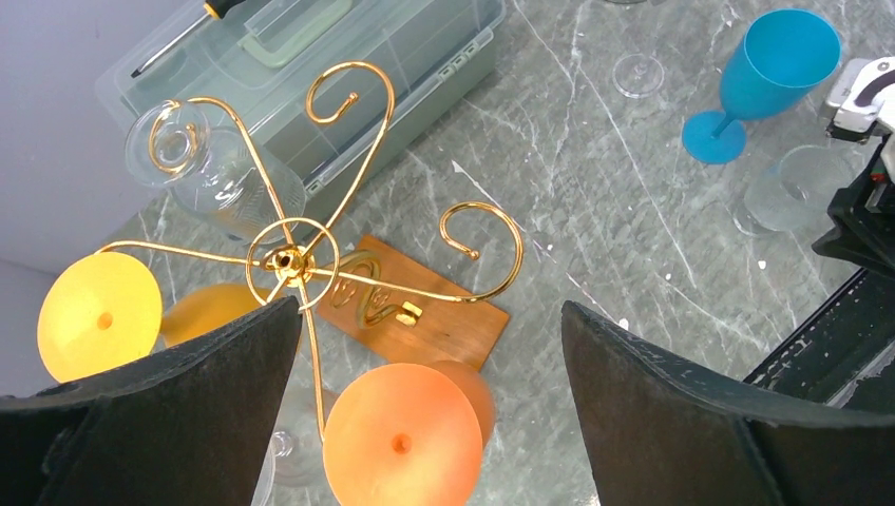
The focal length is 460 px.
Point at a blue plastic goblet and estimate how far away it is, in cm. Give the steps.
Pixel: (784, 58)
Edges: (731, 57), (780, 112)
Span in the image = √((780 - 731)² + (112 - 57)²) = 74 px
Real span ≈ 7.4 cm
Distance from the camera = focal length · real span / span in the image = 460 · 7.4 / 74 = 46.0 cm
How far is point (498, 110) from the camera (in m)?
0.627
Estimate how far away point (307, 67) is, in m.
0.438
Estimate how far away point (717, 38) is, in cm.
60.7
